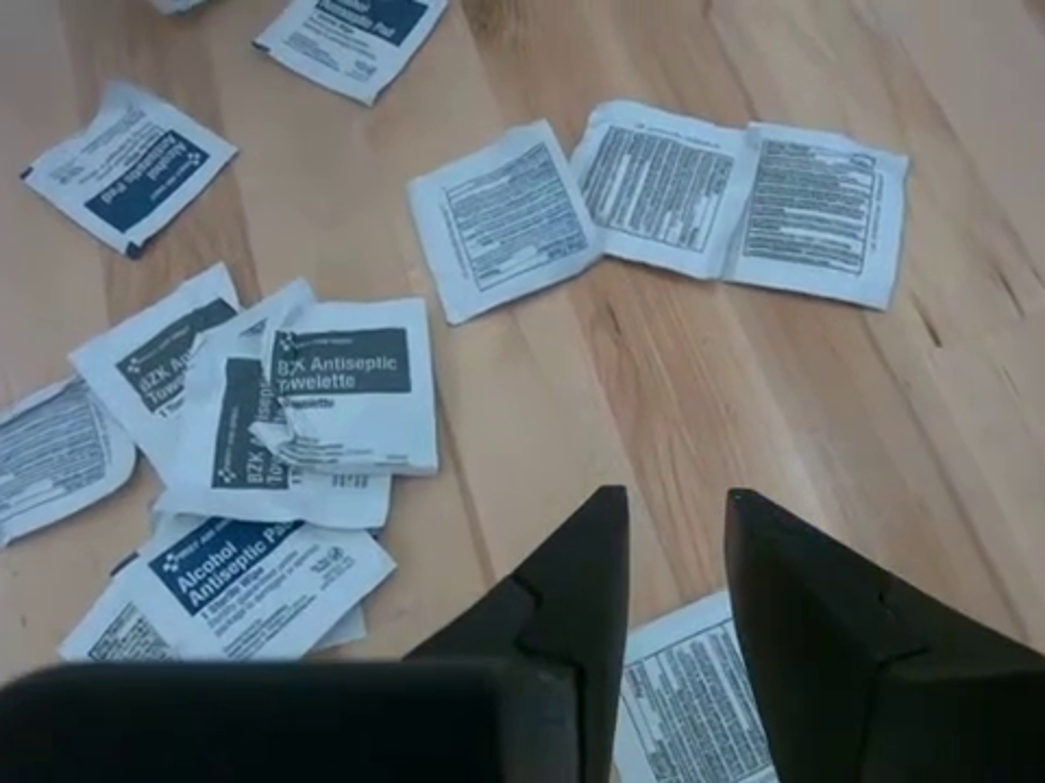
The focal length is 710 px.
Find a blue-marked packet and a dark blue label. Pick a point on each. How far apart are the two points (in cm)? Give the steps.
Blue-marked packet: at (123, 175), depth: about 22.7 cm
Dark blue label: at (170, 159), depth: about 22.9 cm
Offset across the image: about 1.6 cm
Depth offset = 22.9 - 22.7 = 0.2 cm
Total distance = sqrt(offset across the image^2 + depth offset^2) = sqrt(1.6^2 + 0.2^2) = 1.6 cm
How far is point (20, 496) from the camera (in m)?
0.196
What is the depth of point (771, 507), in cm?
9.9
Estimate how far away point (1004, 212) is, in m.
0.211
